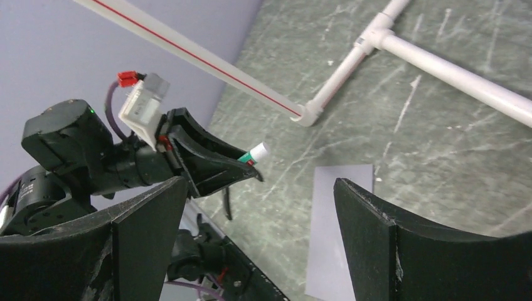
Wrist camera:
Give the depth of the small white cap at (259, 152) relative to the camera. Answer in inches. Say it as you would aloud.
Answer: Fourteen inches
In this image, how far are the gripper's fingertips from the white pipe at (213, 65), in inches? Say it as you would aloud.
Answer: Ten inches
